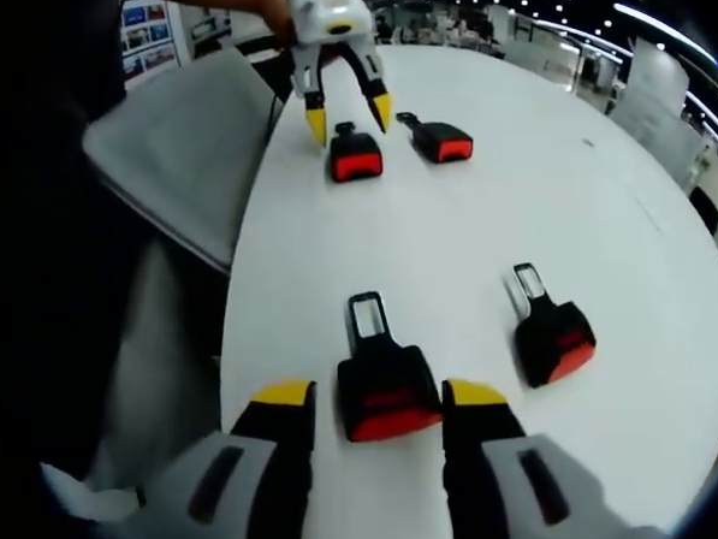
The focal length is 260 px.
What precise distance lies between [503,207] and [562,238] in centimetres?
7.0

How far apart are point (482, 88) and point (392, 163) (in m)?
0.478

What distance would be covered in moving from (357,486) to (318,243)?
181 millimetres

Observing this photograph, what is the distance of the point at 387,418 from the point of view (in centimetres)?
10.3

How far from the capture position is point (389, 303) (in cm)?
17.2

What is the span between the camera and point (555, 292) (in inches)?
6.29

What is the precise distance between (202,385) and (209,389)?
0.050 feet

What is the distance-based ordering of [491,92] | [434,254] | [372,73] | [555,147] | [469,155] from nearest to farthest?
[434,254]
[372,73]
[469,155]
[555,147]
[491,92]

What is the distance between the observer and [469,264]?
0.183m

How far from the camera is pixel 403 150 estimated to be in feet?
0.918

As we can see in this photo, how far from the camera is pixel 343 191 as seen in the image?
244mm

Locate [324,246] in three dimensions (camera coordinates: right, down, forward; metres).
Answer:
(-0.029, -0.019, 0.207)

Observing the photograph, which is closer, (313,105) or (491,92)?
(313,105)

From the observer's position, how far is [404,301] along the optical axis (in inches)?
6.76

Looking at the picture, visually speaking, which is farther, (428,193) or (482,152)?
(482,152)

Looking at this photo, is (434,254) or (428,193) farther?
(428,193)

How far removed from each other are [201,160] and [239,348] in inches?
7.89

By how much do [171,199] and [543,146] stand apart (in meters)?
0.487

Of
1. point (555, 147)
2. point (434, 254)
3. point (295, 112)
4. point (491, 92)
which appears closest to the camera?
point (434, 254)

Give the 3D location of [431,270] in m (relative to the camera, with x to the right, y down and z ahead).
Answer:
(0.053, 0.000, 0.184)

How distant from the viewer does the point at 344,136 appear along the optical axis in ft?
0.850

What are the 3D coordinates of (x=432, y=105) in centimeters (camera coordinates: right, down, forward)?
(13.0, -29.6, 37.6)

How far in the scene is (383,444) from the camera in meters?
0.121
